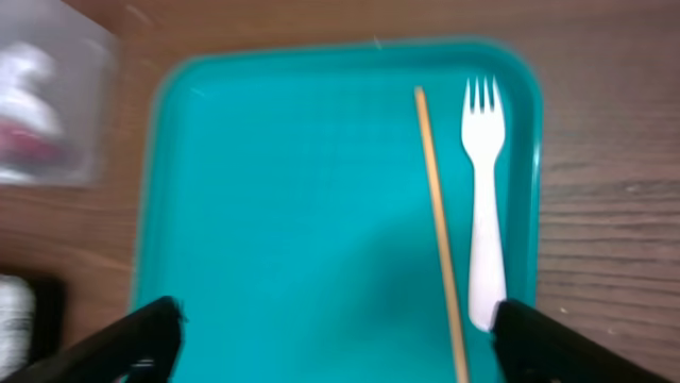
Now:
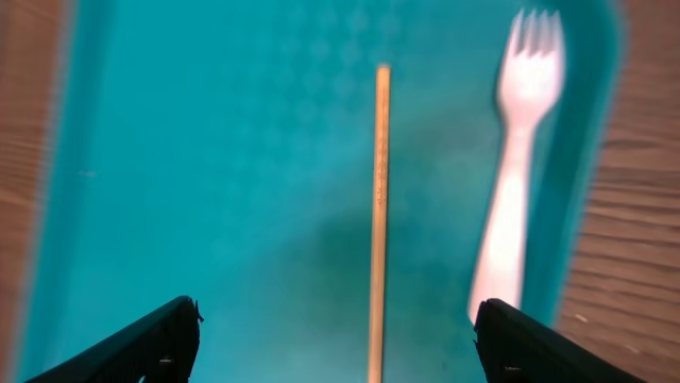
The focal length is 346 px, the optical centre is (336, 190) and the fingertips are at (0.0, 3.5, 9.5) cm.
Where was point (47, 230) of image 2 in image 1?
[142, 285]
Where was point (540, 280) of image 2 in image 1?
[519, 281]
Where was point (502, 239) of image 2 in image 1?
[483, 251]
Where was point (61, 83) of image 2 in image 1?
[148, 176]
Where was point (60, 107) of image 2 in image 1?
[148, 194]
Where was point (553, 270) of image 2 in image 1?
[526, 273]
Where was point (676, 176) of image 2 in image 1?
[611, 185]
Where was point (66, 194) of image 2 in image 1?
[154, 257]
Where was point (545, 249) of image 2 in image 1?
[518, 256]
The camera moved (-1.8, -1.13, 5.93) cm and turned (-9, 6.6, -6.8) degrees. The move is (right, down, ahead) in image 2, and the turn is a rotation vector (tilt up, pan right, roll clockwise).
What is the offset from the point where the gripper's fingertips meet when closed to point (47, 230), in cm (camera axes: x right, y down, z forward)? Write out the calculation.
In image 1: (142, 285)
Lens distortion: small
Without the rotation = (142, 285) rotated by (9, -6.6, 6.8) degrees = (84, 207)
Shift in x = 84 - 47 = 37 px
Pixels from centre = 84 - 336 = -252 px
Depth = (focal length * move right - pixels from centre * move ahead) / shift = (346 * (-1.8) - (-252) * 5.93) / 37 = (-622.8 - (-1494.36)) / 37 = 871.56 / 37 = 23.6 cm
Right of the camera ~ -20.1 cm
Down from the camera ~ 2.8 cm
From the fingertips = (right, down, depth) - fingertips = (-20.1, 2.8, 23.6) - (0.0, 3.5, 9.5) = (-20.1, -0.7, 14.1) cm
Between the fingers? no
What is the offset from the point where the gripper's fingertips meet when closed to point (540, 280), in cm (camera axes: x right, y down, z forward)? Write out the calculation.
In image 1: (519, 281)
Lens distortion: small
Without the rotation = (519, 281) rotated by (9, -6.6, 6.8) degrees = (458, 239)
Shift in x = 458 - 540 = -82 px
Pixels from centre = 458 - 336 = 122 px
Depth = (focal length * move right - pixels from centre * move ahead) / shift = (346 * (-1.8) - 122 * 5.93) / (-82) = (-622.8 - 723.46) / (-82) = -1346.26 / (-82) = 16.4 cm
Right of the camera = (x - centre x) * depth / focal length = (540 - 336) * 16.4 / 346 = 9.7 cm
Down from the camera = (y - centre y) * depth / focal length = (280 - 190) * 16.4 / 346 = 4.3 cm
From the fingertips = (right, down, depth) - fingertips = (9.7, 4.3, 16.4) - (0.0, 3.5, 9.5) = (9.7, 0.8, 6.9) cm
Between the fingers? no
